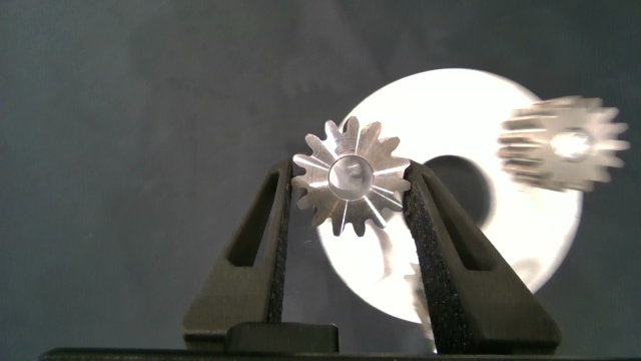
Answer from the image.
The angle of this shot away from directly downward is 6°.
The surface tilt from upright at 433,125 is 90°.
